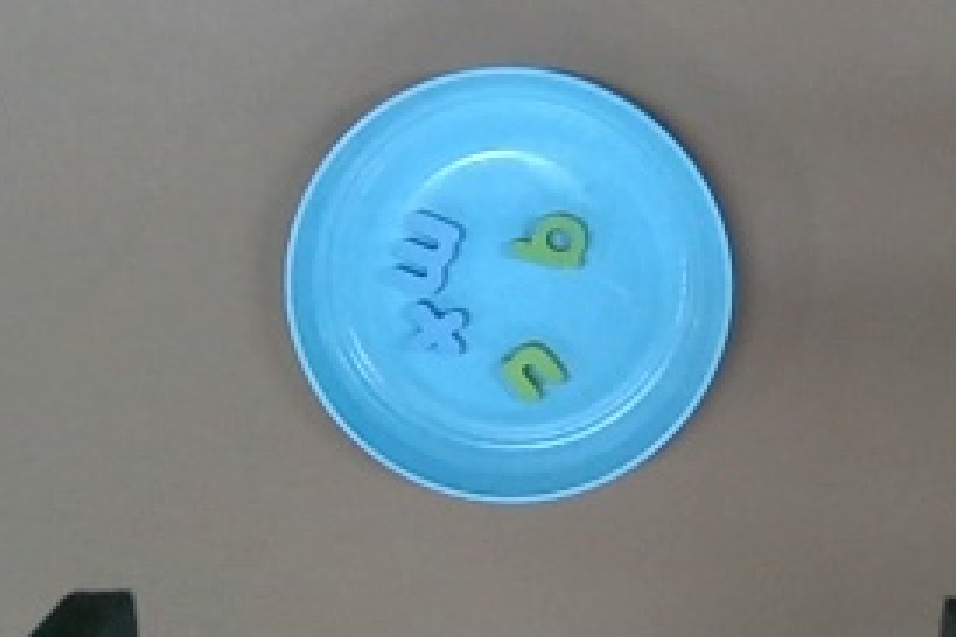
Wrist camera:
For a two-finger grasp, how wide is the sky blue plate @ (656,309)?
Around 20.0 cm
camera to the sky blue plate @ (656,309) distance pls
Around 62.8 cm
